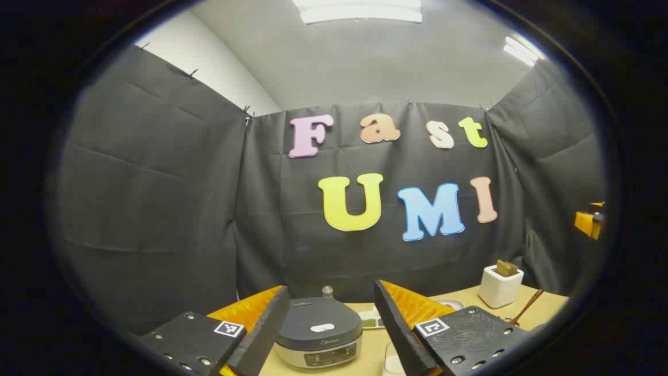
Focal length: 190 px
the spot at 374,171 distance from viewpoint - 101 centimetres
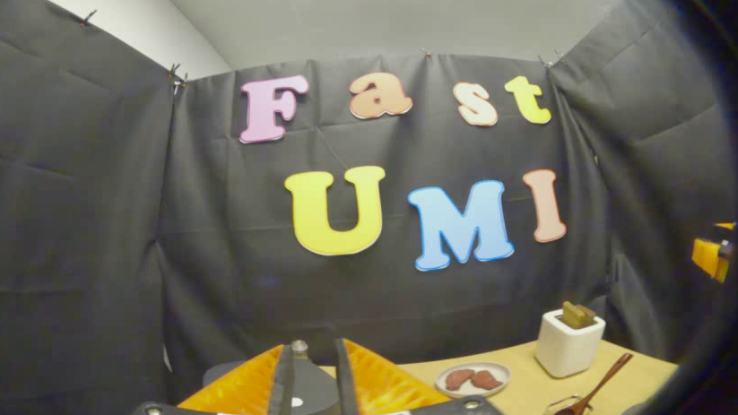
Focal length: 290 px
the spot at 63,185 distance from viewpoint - 48 centimetres
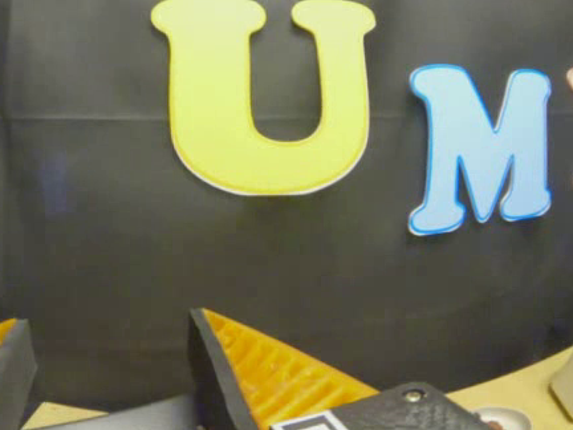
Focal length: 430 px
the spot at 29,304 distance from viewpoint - 54 centimetres
